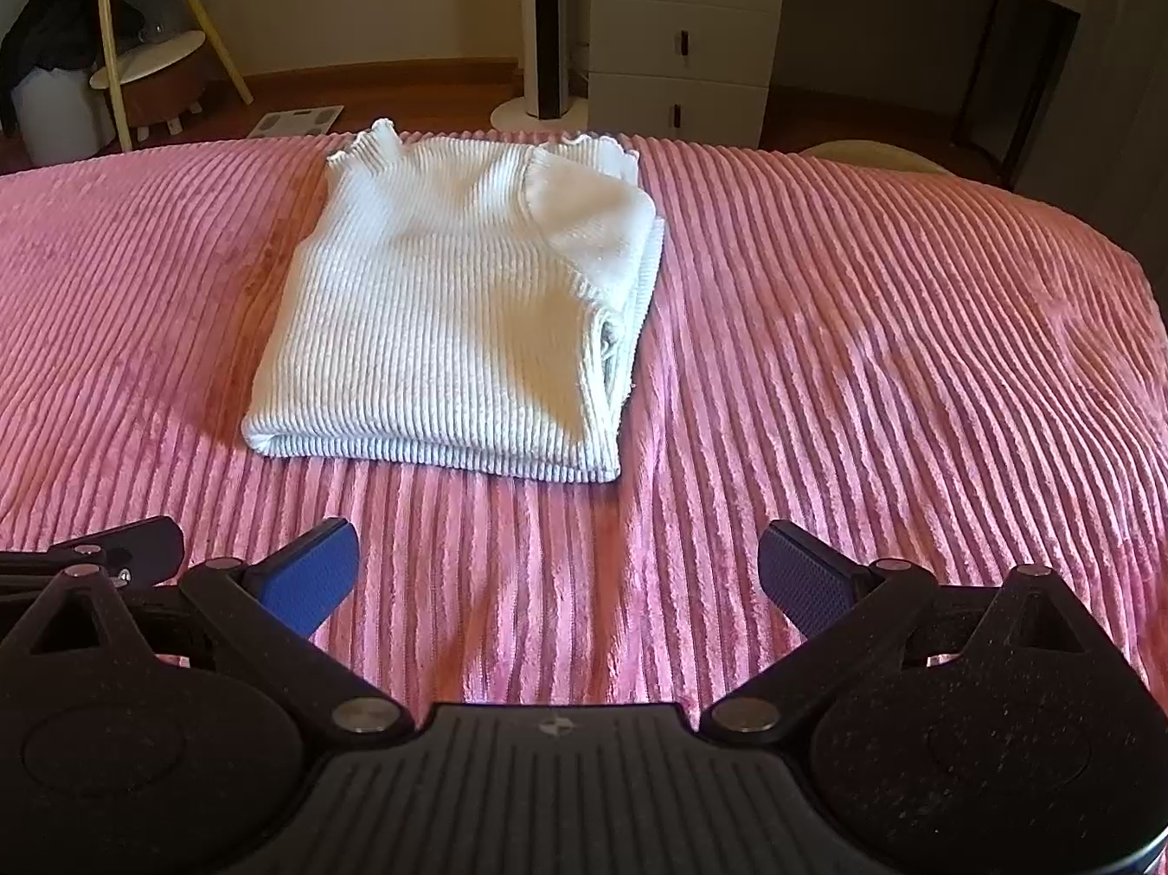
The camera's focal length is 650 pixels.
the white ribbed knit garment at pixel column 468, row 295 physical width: 0.203 meters.
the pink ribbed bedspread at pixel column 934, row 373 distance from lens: 0.340 meters.
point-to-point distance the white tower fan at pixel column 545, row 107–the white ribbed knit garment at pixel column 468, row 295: 1.364 meters.
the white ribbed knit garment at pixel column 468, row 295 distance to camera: 0.339 meters.
